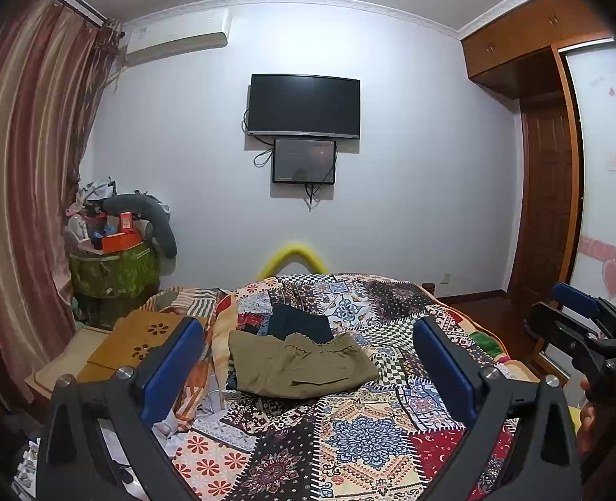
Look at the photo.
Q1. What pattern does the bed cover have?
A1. It has a patchwork of floral, checkered and medallion-like designs in several colors.

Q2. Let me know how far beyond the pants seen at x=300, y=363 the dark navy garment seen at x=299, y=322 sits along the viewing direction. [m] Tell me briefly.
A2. By about 0.2 m.

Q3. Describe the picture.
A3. A gripper faces a bed with a patchwork cover and an olive-tan garment on it, in a room with two screens on a white wall.

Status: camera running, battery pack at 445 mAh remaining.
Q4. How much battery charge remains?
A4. 445 mAh

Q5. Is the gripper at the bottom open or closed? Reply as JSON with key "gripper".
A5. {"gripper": "open"}

